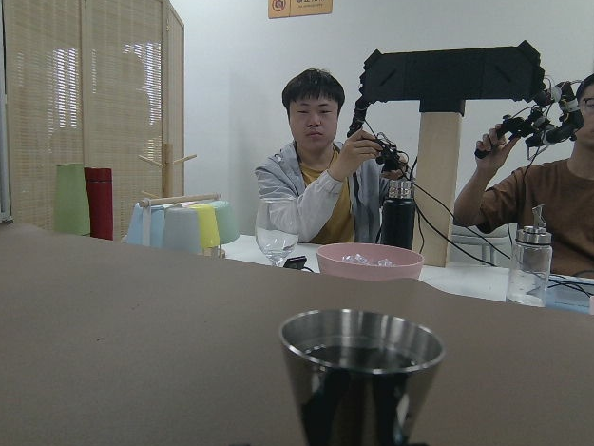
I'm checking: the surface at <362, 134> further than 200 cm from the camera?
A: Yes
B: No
B
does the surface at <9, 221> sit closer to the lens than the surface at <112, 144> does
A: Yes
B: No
A
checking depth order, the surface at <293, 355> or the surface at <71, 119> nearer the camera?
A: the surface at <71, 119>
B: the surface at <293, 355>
B
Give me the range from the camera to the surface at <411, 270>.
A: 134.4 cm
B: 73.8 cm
B
